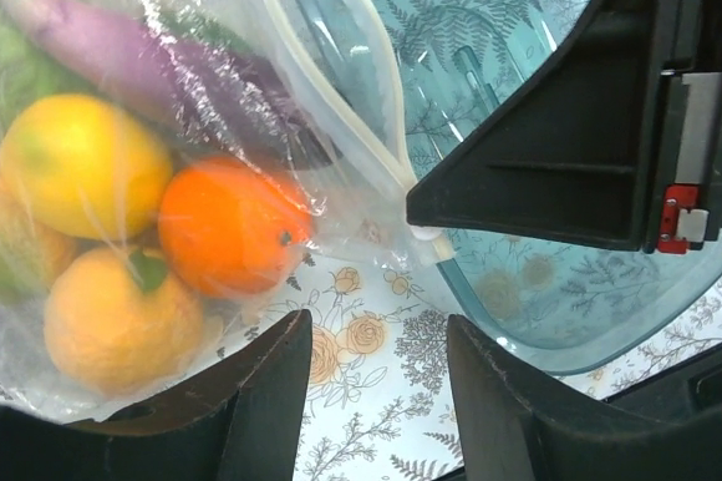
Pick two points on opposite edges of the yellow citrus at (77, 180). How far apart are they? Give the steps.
True size ≈ 5.6 cm
Edge pixels: (56, 230), (111, 105)
Size in the image = √((111 - 56)² + (230 - 105)²) = 137 px
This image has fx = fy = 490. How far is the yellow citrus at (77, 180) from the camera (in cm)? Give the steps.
Depth = focal length · true size / size in the image = 490 · 5.6 / 137 = 20.0 cm
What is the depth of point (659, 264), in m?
0.421
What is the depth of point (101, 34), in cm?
19.2
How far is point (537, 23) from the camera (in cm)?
40.2
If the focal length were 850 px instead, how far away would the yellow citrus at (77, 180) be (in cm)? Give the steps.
Depth = focal length · true size / size in the image = 850 · 5.6 / 137 = 34.7 cm
